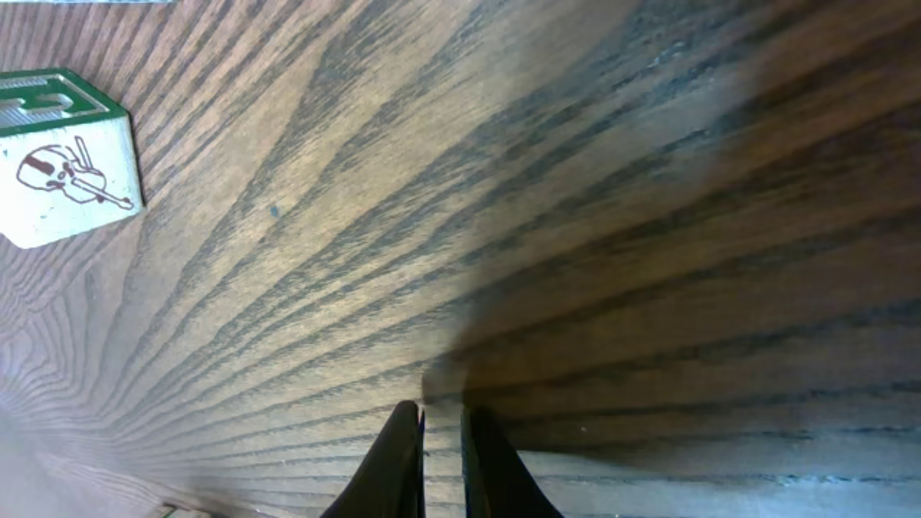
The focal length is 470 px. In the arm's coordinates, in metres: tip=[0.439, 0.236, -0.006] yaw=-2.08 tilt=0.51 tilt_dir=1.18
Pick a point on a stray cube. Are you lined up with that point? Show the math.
Stray cube: at (68, 163)
Where the gripper would land: (465, 414)
Offset right in the picture: about -0.100 m
Offset up in the picture: about 0.044 m
Picture right, in the arm's axes = (cos(yaw), sin(yaw)) = (cos(-2.08), sin(-2.08)) = (-0.487, -0.873)
Picture up, in the arm's axes = (-sin(yaw), cos(yaw)) = (0.873, -0.487)
Move = offset right * picture right + offset up * picture up = -0.100 * (-0.487, -0.873) + 0.044 * (0.873, -0.487) = (0.087, 0.066) m
Target = tip + move = (0.439, 0.236) + (0.087, 0.066) = (0.526, 0.302) m
Distance to move = sqrt(0.087^2 + 0.066^2) = 0.109 m
Lined up (within 0.02 m)? 0.109 >= 0.02, so no
